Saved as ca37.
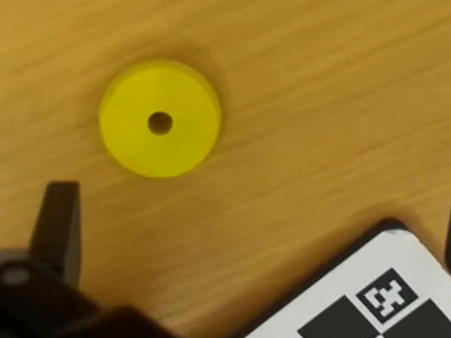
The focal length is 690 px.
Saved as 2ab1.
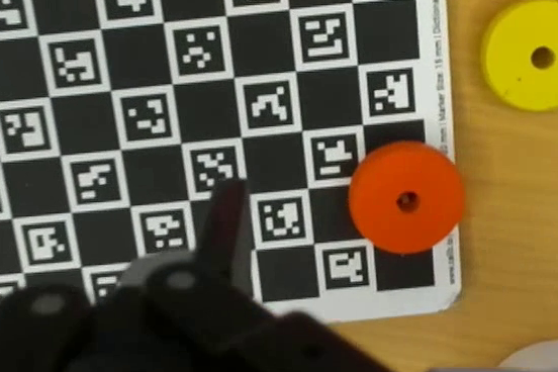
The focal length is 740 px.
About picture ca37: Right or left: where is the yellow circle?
left
